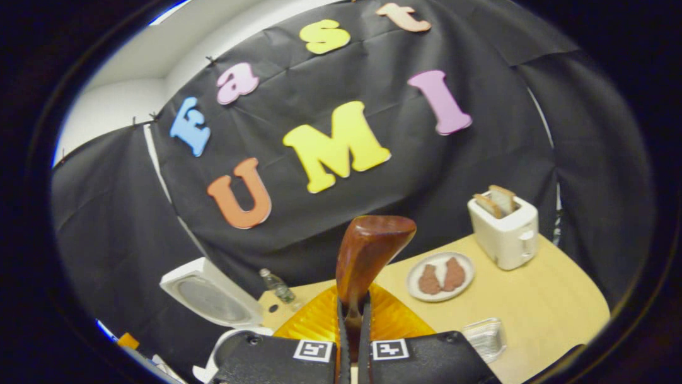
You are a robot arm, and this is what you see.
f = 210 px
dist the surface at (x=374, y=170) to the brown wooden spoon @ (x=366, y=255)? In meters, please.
Close to 0.685 m.
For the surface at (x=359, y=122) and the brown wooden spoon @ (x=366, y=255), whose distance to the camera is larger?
Farther: the surface at (x=359, y=122)
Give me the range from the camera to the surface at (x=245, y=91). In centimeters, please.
The surface at (x=245, y=91) sits about 75.2 cm away.
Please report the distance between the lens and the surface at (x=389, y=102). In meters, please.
I'd estimate 0.696 m.
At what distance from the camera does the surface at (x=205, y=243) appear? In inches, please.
Looks like 33.1 in.
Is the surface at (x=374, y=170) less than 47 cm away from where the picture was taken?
nope
